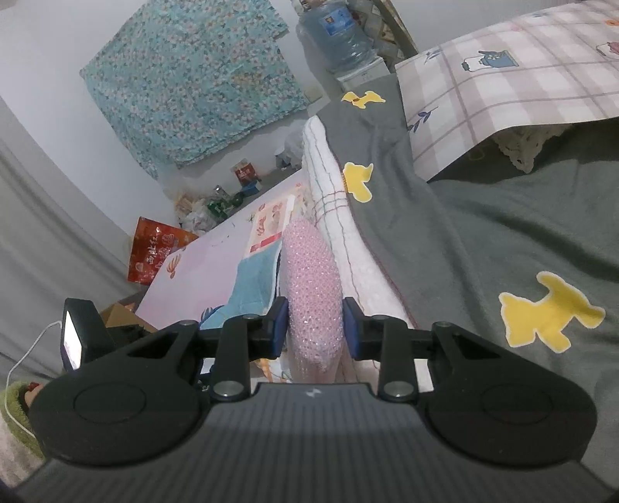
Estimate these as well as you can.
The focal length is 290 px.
Operator: The spot at (243,360) to the spot at (489,246), how far in cm? Digits only.
Robot: 21.7
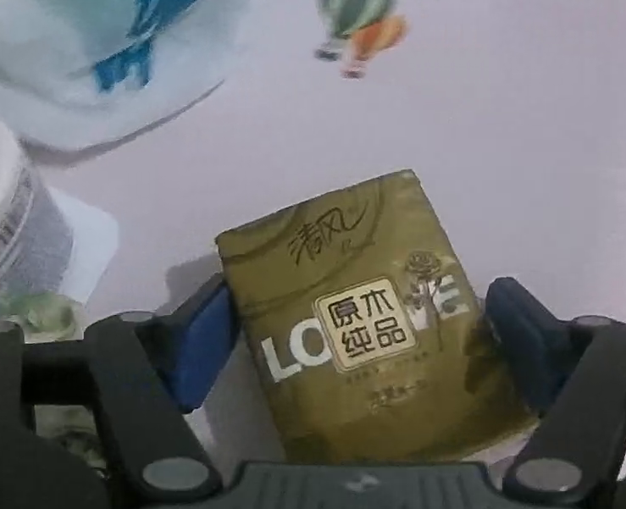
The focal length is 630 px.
Operator: The spot at (609,140) to the spot at (196,329), how far in cm? Digits only.
Robot: 16.8
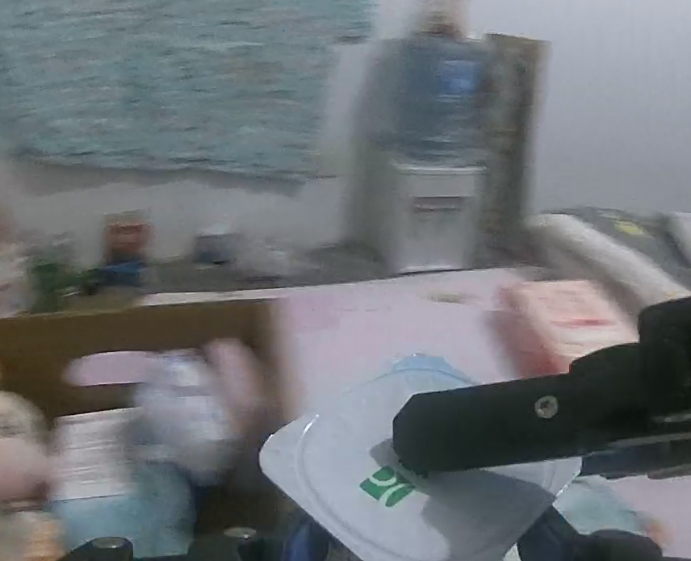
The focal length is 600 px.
Operator: The spot at (215,158) to the spot at (408,326), how far in cm? Digits only.
Robot: 138.8
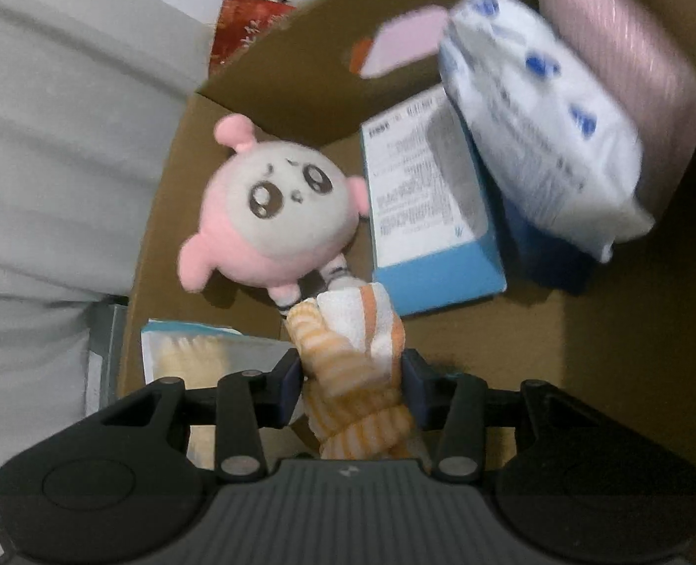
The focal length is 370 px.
Operator: The spot at (347,301) to the spot at (438,299), how far in cm? Digits only.
Robot: 7.2
